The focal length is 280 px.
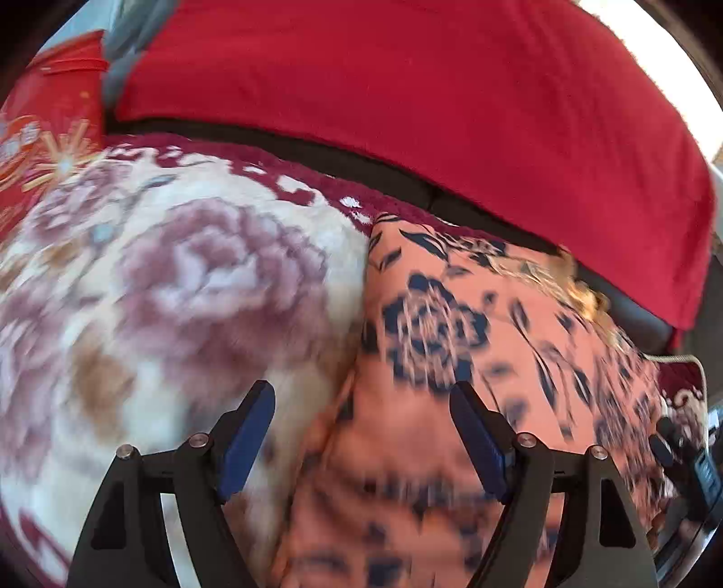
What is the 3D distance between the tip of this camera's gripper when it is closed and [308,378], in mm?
26

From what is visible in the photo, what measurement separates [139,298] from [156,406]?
56mm

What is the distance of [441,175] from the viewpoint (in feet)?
0.909

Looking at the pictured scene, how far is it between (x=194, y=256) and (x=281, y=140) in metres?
0.206

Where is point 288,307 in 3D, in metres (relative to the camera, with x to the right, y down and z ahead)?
(-0.039, -0.002, 0.148)

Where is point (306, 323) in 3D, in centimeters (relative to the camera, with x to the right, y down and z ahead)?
(-2.9, 0.7, 14.9)

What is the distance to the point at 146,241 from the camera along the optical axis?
125mm

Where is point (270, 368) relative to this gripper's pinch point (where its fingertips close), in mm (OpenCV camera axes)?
(-43, -6, -3)

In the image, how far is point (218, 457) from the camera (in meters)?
0.063

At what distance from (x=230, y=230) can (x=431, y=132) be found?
0.245m

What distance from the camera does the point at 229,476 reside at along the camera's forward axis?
62mm

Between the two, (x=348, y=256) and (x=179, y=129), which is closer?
(x=348, y=256)

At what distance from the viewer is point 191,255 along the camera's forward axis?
13.3cm

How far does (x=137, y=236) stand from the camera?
125 mm

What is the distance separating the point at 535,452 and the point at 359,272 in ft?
0.482

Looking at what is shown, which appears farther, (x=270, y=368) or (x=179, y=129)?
(x=179, y=129)

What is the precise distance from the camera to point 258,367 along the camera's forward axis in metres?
0.125

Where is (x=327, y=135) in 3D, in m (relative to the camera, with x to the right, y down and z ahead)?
(-0.036, -0.194, 0.262)

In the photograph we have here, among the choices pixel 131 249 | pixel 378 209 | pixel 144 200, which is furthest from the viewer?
pixel 378 209

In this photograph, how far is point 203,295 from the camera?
5.02 inches

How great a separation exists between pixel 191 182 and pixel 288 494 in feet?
0.688

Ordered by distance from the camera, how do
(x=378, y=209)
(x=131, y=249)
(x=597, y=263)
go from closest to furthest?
1. (x=131, y=249)
2. (x=378, y=209)
3. (x=597, y=263)

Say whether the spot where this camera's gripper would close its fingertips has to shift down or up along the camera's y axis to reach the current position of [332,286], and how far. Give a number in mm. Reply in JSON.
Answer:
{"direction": "up", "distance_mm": 49}

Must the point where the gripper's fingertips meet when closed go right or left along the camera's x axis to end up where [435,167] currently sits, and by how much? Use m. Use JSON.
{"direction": "right", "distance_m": 0.084}

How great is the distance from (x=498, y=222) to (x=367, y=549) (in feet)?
1.108

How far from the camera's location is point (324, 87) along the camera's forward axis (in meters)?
0.239

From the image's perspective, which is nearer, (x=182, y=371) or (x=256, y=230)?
(x=182, y=371)
